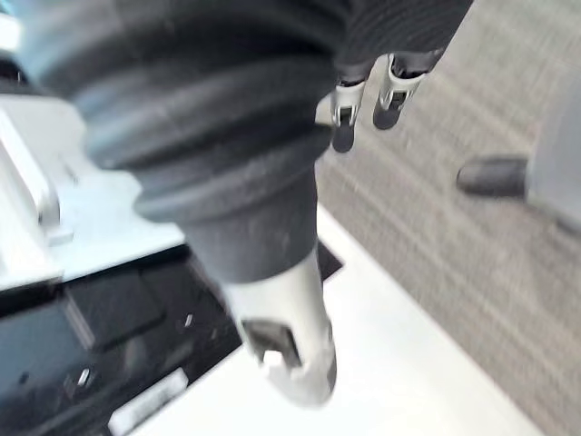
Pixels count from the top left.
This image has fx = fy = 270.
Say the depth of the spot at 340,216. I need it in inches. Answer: 28 inches.
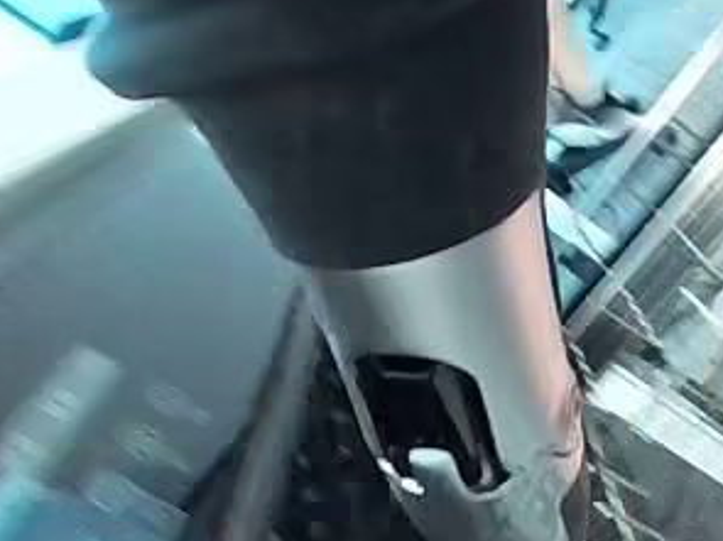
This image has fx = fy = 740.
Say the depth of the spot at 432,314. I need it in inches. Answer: 3 inches.
